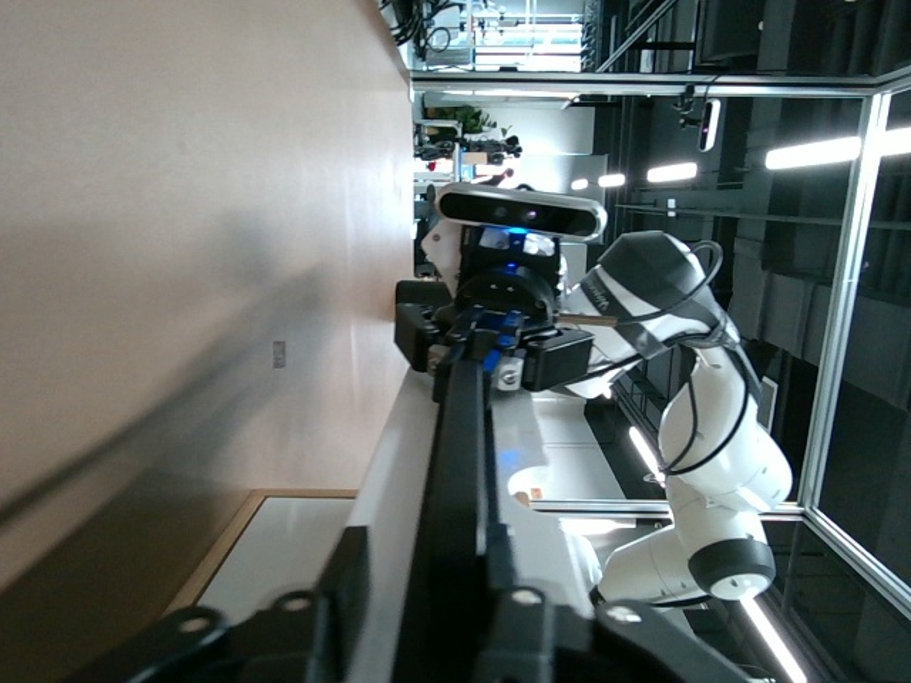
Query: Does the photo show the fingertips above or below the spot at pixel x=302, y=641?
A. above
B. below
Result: A
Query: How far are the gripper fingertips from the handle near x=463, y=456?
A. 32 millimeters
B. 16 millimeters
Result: A
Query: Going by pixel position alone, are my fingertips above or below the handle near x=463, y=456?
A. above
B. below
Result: B
